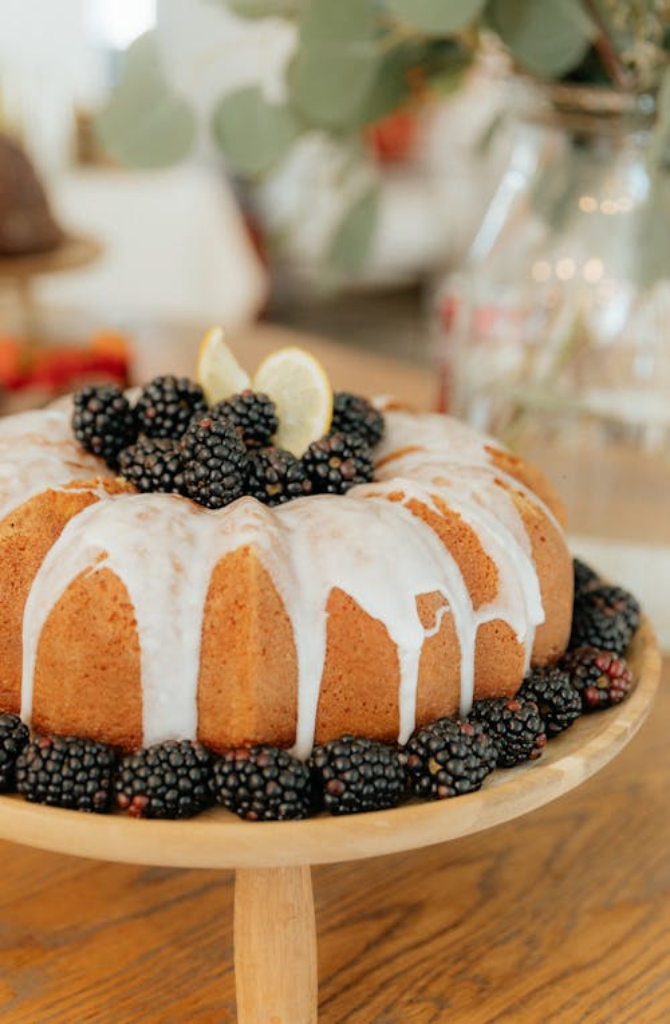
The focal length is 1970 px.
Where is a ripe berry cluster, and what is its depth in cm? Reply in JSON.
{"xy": [223, 442], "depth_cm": 61.5}
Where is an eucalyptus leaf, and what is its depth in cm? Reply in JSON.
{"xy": [146, 113], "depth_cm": 83.3}
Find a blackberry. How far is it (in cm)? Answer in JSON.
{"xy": [66, 772], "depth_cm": 56.4}
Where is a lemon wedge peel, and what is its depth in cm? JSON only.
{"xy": [296, 397], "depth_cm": 67.0}
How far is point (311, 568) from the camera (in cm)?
59.7
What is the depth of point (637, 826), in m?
0.735
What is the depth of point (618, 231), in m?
0.863
